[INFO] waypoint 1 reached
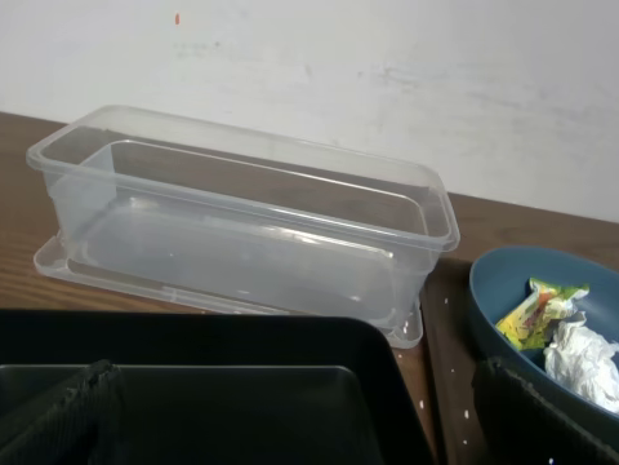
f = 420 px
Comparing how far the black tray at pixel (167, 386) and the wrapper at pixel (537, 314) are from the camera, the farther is the wrapper.
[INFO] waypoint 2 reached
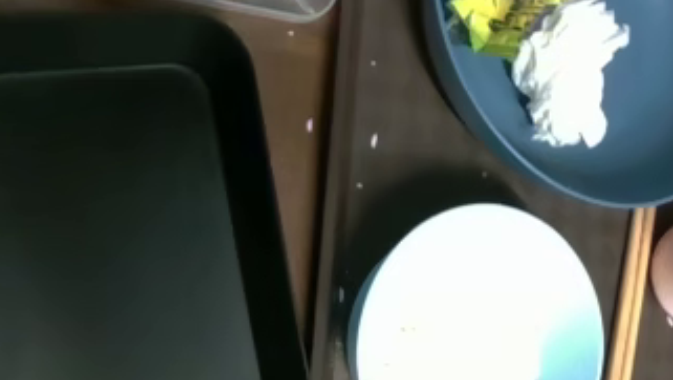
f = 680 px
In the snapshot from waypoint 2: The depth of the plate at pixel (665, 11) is 0.377 m.
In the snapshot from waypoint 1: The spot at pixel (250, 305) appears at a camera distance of 0.344 m.
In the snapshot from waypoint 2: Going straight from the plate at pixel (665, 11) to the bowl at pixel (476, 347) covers 0.228 m.
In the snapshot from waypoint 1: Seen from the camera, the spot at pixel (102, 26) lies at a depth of 0.530 m.
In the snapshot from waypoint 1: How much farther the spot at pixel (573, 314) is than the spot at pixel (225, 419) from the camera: 0.092 m.
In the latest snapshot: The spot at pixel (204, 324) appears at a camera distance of 0.291 m.
